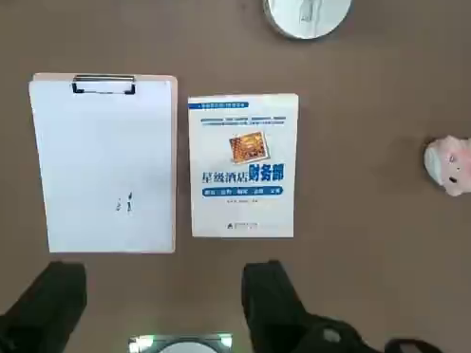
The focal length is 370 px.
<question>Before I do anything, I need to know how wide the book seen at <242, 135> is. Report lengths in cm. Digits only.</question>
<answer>16.9</answer>
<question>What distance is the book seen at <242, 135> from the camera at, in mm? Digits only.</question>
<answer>580</answer>
